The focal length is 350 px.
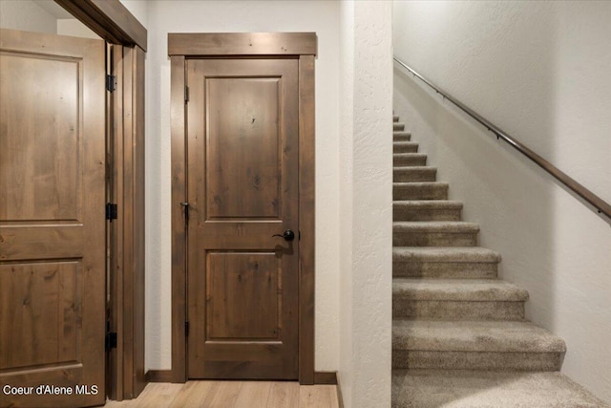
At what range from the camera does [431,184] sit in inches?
124

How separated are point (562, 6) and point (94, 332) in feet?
10.7

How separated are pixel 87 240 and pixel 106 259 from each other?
15cm

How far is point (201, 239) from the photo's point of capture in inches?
89.6

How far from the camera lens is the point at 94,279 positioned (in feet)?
6.69

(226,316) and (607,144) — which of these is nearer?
(607,144)

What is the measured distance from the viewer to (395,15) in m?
4.52

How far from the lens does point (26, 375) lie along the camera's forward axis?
6.31 ft

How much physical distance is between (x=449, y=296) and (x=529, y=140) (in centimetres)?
111

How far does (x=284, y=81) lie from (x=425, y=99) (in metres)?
1.98

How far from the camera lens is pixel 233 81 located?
7.46 feet

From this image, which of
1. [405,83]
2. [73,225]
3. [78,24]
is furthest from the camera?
[405,83]

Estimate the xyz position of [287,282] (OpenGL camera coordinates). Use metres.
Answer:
(-0.12, -0.51, -2.27)

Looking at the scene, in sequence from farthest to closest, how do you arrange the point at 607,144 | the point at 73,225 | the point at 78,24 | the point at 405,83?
the point at 405,83, the point at 78,24, the point at 73,225, the point at 607,144

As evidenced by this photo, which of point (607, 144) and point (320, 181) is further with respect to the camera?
point (320, 181)

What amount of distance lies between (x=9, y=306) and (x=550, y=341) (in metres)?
2.97

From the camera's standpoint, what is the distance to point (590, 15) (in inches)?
68.8

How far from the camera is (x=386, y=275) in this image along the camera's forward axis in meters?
1.48

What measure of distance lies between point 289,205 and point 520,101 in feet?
5.48

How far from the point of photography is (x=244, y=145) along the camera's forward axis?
89.6 inches

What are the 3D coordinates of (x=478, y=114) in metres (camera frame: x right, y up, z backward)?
(1.38, 0.71, -2.75)

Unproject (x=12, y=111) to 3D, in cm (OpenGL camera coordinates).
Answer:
(-161, 51, -191)

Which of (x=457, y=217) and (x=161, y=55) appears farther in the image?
(x=457, y=217)
